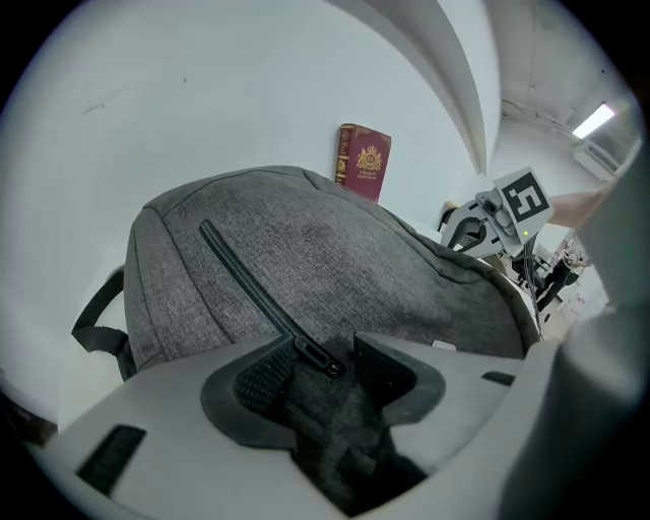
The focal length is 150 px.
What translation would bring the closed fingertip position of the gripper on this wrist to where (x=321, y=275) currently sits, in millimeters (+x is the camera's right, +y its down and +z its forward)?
(-11, -41, 3)

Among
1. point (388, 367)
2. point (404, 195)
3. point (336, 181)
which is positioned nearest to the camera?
point (388, 367)

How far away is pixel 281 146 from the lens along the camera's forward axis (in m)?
0.283

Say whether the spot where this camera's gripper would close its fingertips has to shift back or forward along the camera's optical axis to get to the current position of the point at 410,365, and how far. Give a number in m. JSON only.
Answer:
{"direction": "back", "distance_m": 0.059}

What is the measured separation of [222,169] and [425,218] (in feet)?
4.164

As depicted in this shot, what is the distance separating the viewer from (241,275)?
0.101 meters

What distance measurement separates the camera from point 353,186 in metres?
0.402

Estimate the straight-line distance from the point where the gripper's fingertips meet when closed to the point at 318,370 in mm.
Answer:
32

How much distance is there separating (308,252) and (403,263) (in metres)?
0.089

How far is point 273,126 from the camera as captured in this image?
24.7 centimetres

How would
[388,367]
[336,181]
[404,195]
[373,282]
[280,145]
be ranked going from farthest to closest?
[404,195] → [336,181] → [280,145] → [373,282] → [388,367]

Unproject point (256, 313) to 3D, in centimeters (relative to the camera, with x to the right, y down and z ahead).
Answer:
(-4.6, 3.6, 9.5)

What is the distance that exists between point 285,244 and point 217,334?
0.258ft

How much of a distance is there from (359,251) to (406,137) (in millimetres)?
668

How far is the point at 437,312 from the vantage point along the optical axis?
122 mm

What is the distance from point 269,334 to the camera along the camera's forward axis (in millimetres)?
88

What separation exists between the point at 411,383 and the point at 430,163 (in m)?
1.026

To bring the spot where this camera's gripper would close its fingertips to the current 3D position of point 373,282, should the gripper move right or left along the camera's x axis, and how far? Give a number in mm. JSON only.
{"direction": "right", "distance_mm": 31}

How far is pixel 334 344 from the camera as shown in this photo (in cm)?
9.8

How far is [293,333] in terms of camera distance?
0.312 feet

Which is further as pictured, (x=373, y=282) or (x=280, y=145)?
(x=280, y=145)

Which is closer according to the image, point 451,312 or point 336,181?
point 451,312

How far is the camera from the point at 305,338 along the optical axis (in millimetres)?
95

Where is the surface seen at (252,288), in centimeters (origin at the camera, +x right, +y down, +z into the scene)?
(-5.0, 2.1, 10.0)

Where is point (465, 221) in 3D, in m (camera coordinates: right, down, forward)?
(0.224, -0.060, 0.189)
